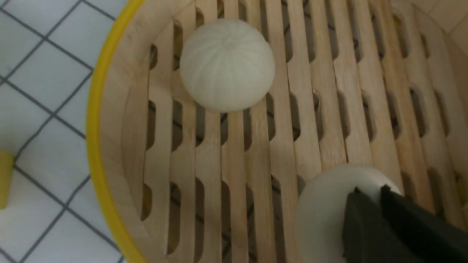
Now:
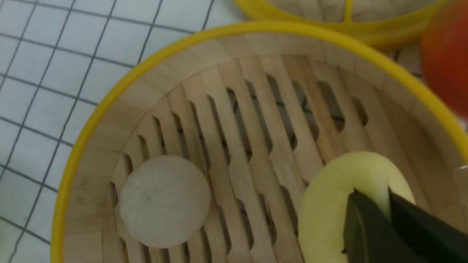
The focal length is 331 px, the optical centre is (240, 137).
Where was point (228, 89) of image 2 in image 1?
out of view
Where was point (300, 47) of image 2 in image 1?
out of view
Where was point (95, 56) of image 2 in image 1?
out of view
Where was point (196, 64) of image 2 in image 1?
out of view
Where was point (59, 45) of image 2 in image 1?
out of view
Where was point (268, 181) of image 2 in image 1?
[326, 84]
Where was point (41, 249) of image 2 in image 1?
[22, 110]
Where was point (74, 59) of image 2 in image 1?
out of view
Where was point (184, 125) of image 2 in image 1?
[252, 10]
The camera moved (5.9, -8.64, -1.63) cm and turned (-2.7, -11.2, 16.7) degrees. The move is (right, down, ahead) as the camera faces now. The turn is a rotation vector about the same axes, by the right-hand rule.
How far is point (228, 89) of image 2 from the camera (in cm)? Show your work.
Match in image 1: out of view, so can't triangulate
Estimated depth ≈ 22.0 cm
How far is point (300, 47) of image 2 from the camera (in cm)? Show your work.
Match in image 1: out of view, so can't triangulate
Estimated depth ≈ 19.7 cm
